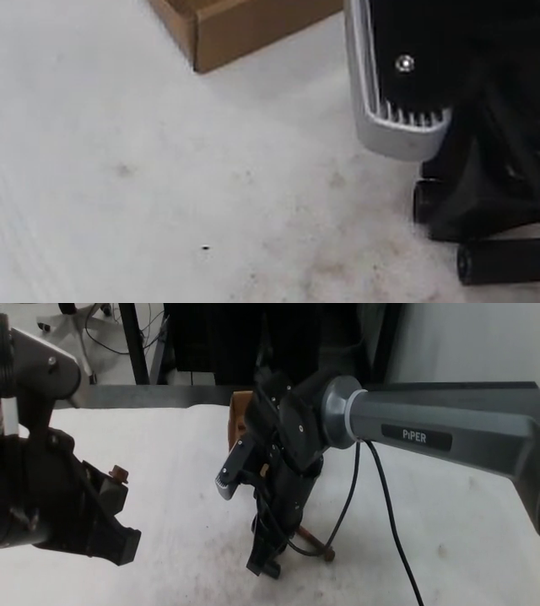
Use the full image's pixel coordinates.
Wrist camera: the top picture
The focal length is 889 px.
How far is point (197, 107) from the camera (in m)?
0.407
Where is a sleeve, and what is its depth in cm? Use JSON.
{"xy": [508, 260], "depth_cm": 35.2}
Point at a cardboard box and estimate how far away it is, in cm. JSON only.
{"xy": [241, 29], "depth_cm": 40.0}
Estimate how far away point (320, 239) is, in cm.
37.6
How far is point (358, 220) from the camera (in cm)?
37.9
